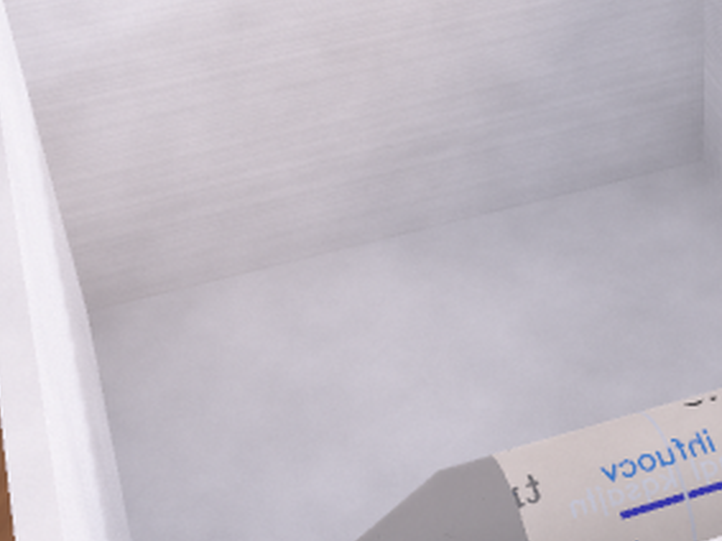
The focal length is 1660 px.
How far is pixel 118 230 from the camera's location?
701mm

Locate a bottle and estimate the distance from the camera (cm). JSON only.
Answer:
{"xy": [572, 509], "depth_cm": 53.3}

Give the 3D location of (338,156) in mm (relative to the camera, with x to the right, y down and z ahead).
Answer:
(-10, -48, 706)

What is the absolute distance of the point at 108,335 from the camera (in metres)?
0.71

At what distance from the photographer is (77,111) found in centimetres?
66.3

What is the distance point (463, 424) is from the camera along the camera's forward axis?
64.4 centimetres

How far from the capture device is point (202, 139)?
684mm

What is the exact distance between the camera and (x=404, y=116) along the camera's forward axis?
701mm

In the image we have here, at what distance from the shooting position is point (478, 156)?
0.72m

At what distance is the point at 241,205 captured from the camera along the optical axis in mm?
709

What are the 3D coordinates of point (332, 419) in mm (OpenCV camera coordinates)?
(-10, 58, 655)
